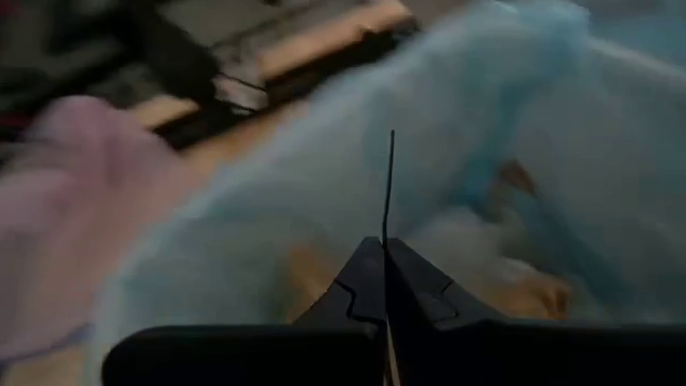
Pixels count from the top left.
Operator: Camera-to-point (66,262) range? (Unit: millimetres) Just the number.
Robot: 483
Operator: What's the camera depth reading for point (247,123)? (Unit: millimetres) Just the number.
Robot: 606
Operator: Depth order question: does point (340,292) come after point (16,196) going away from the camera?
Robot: no
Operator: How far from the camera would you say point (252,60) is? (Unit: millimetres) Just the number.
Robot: 660
